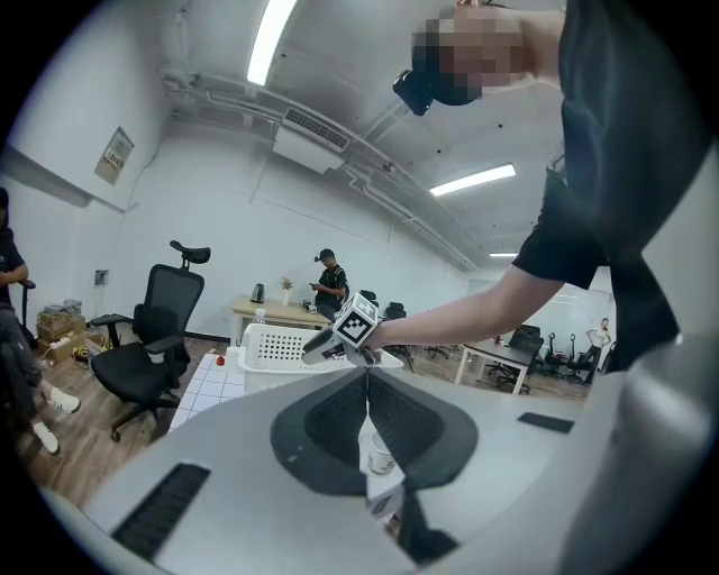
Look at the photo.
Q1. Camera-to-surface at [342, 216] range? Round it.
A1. about 2.9m

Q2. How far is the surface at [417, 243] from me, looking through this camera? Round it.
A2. about 4.1m

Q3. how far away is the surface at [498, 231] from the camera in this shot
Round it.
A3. about 4.1m

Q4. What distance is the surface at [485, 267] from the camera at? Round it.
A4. about 5.0m

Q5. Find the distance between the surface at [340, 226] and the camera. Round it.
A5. about 2.9m

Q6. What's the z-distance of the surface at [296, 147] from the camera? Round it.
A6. about 1.8m

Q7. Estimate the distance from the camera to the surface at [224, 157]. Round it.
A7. about 1.7m

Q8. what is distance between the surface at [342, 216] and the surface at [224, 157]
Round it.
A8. about 2.1m

